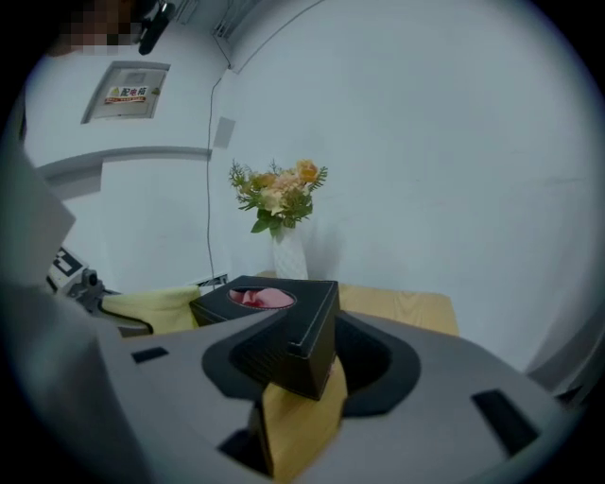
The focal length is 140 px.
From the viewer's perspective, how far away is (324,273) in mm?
487

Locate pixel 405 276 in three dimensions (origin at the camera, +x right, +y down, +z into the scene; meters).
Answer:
(0.260, 0.094, 0.327)

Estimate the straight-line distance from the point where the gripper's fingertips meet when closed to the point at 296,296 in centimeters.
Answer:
7.0

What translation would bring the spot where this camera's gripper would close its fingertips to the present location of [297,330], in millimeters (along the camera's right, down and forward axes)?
(-2, 34, 19)

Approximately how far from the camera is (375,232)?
1.182 ft

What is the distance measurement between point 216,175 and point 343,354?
1041 mm

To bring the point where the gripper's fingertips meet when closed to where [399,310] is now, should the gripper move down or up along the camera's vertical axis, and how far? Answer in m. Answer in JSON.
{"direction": "down", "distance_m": 0.079}

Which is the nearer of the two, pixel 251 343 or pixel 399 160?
pixel 251 343

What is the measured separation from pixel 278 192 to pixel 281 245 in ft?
0.358

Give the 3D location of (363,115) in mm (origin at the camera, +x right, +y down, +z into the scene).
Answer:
(160, -350, 307)

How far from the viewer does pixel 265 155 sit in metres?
0.572

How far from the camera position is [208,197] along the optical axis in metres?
0.769

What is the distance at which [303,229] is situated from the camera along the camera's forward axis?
51.5cm

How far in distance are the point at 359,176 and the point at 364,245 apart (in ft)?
0.632

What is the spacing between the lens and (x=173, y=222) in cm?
61.7

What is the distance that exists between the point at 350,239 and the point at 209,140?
39.30 inches

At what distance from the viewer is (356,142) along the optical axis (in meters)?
0.340

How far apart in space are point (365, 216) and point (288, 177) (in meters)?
0.233

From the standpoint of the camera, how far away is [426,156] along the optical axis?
0.244m

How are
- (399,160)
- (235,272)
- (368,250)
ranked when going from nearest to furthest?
(399,160)
(368,250)
(235,272)

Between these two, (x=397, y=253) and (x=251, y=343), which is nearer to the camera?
(x=251, y=343)

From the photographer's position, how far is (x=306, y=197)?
24.4 centimetres

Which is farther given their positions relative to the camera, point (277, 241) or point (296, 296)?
point (277, 241)

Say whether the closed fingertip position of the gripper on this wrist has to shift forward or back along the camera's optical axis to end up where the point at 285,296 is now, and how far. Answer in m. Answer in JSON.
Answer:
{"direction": "forward", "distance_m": 0.069}

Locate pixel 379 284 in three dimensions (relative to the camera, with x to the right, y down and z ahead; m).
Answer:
(0.209, 0.123, 0.373)

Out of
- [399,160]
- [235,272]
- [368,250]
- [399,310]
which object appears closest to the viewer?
[399,310]

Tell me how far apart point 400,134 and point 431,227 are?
240 millimetres
